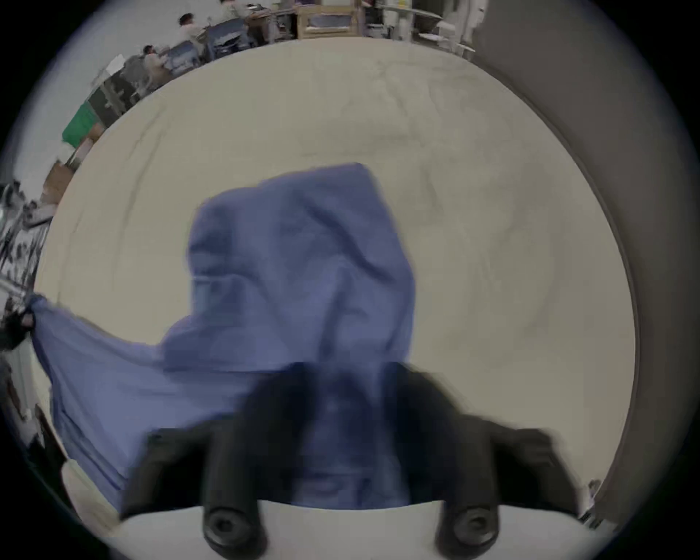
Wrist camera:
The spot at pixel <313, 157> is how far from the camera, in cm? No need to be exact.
18

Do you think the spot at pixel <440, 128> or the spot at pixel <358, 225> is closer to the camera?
spot at pixel <358, 225>

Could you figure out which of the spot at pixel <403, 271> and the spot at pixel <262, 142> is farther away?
spot at pixel <262, 142>

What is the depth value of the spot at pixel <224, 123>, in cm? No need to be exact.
21

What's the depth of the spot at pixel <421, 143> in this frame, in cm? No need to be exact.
20

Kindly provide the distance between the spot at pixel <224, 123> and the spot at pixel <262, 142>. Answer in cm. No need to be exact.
11

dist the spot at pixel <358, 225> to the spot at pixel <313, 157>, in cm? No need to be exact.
9

